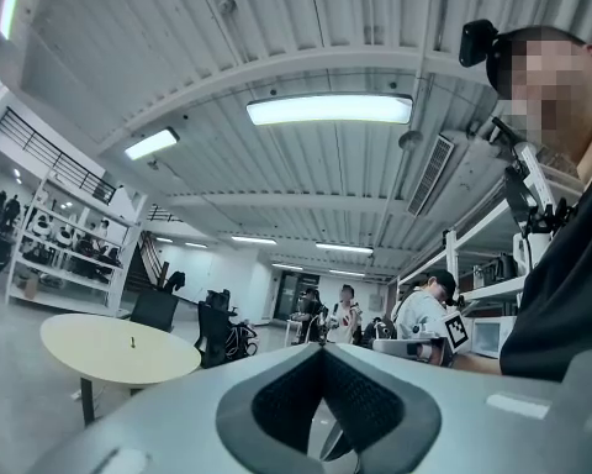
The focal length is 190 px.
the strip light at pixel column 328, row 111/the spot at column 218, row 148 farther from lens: The spot at column 218, row 148.
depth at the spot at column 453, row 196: 1.59 m.
